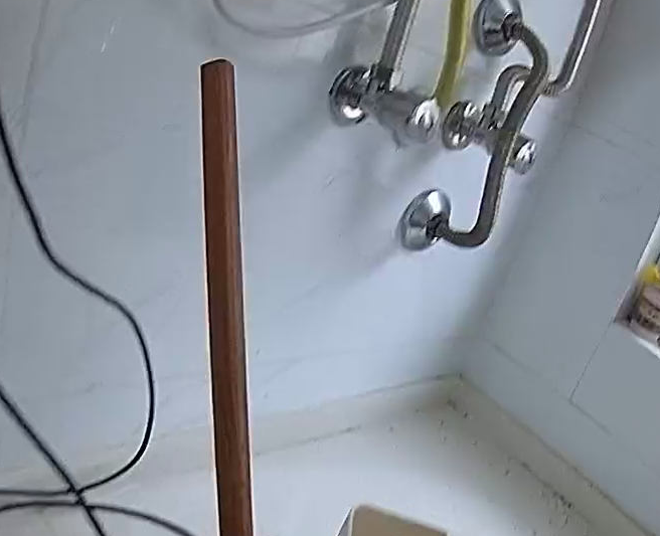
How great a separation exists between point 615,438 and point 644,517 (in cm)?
10.2

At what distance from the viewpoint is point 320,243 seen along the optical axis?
52.3 cm

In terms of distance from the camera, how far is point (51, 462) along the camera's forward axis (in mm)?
425

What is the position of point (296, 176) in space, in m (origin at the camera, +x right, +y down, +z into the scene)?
(-0.024, -0.070, 0.469)

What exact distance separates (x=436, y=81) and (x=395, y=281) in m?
0.206

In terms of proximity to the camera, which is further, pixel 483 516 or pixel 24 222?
pixel 483 516

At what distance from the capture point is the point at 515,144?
0.510 meters

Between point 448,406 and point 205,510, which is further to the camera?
point 448,406

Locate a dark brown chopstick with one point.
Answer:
[225, 308]

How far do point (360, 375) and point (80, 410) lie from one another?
32.2 cm

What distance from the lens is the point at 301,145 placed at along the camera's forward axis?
458mm

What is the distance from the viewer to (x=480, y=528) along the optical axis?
1.914ft

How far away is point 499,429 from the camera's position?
0.766m

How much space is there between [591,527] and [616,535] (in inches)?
1.37

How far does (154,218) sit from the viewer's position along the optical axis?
0.401 metres

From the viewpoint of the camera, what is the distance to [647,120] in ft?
2.103

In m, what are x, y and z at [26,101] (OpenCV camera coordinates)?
(-0.162, -0.101, 0.307)

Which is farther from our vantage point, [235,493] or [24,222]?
[24,222]
